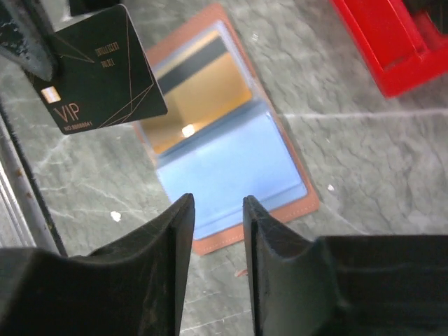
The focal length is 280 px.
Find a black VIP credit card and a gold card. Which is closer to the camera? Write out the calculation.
Black VIP credit card: at (105, 87), depth ≈ 15.2 cm
Gold card: at (203, 84), depth ≈ 19.3 cm
Comparison: 15.2 < 19.3
Closer to the camera: black VIP credit card
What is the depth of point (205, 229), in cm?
21.0
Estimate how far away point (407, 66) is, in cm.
13.2
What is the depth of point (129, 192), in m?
0.237
